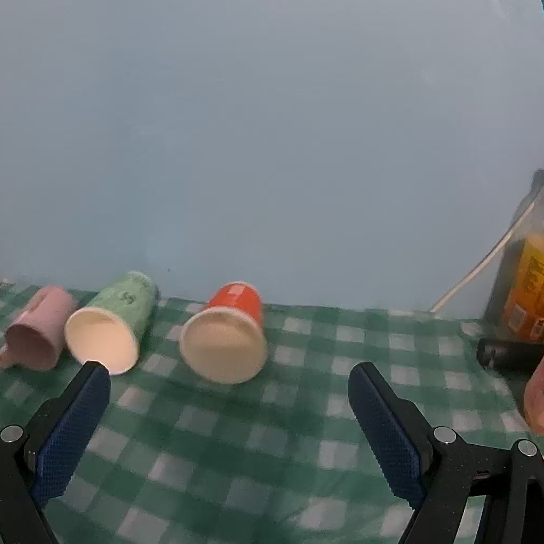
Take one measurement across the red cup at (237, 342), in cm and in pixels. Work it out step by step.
Real size ≈ 8.4 cm
Edges: (203, 308), (262, 368)
Size in pixels = sqrt((262 - 203)^2 + (368 - 308)^2) = 84 px
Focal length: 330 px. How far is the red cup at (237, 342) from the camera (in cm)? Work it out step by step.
Depth = focal length * real size / size in pixels = 330 * 8.4 / 84 = 33.0 cm
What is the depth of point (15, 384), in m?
0.323
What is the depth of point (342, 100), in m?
0.305
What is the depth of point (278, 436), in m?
0.276
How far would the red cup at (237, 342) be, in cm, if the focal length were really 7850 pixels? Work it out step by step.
Depth = focal length * real size / size in pixels = 7850 * 8.4 / 84 = 785.0 cm
